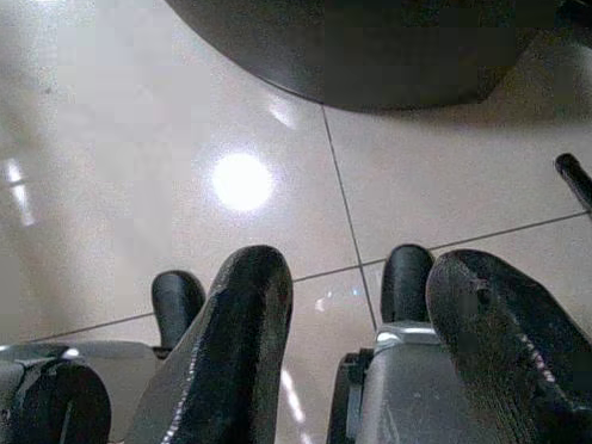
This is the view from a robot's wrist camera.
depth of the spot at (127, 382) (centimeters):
39.6
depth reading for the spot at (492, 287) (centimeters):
7.5
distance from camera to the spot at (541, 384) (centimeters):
5.9
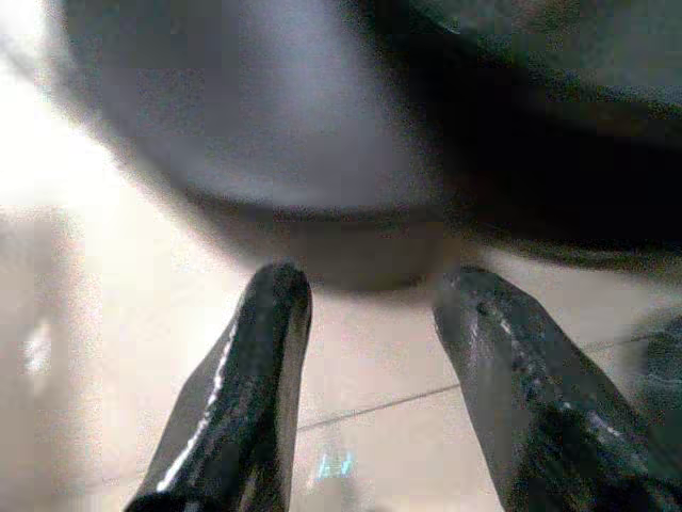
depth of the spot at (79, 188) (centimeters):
83.2
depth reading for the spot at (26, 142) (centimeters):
86.9
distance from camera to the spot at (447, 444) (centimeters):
59.6
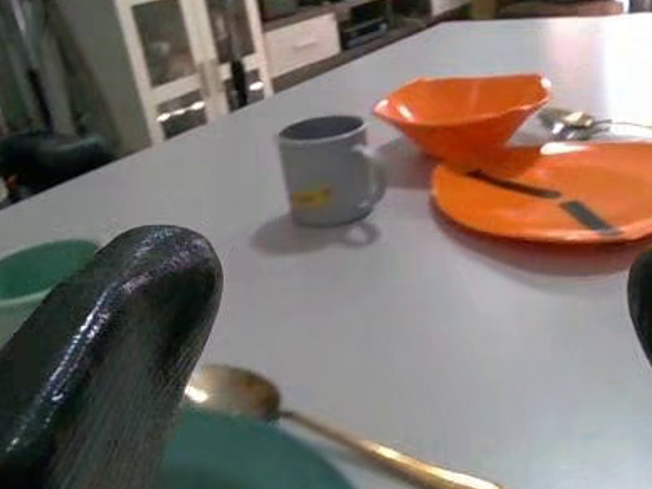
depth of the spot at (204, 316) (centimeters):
9.9
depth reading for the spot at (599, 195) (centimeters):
54.2
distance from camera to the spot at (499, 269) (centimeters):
47.1
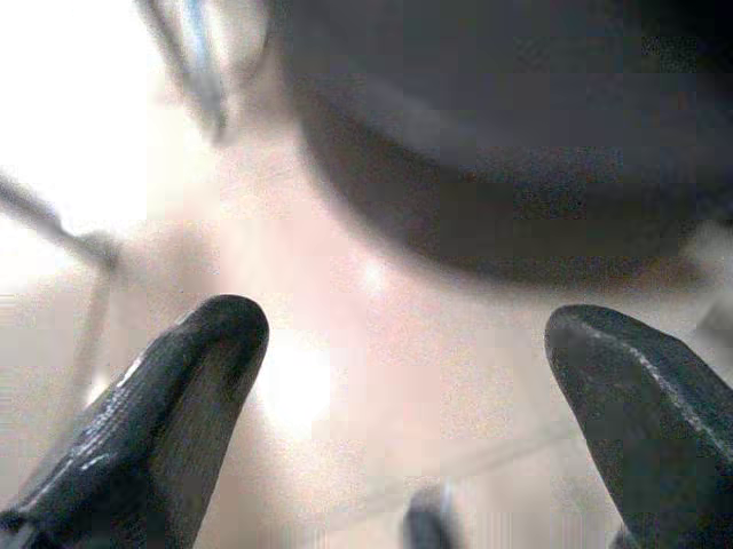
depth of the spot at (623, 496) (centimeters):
7.8
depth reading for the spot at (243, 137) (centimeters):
82.4
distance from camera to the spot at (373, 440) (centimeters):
62.9
